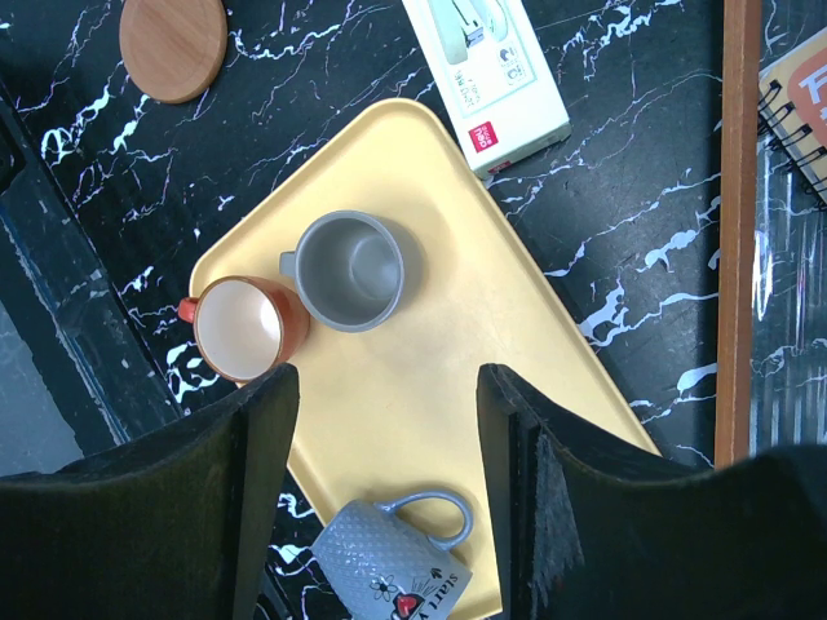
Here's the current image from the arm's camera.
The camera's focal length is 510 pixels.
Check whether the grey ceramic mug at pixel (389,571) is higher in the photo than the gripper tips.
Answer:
No
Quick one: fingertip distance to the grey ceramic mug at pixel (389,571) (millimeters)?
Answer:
~196 millimeters
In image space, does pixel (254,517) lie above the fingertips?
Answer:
No
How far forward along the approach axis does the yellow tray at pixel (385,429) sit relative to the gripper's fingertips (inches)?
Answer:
~3.0 inches
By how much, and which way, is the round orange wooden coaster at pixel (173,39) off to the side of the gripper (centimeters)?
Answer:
Left 15.3 centimeters
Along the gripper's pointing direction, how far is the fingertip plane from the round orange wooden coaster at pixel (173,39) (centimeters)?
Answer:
~28.8 centimeters
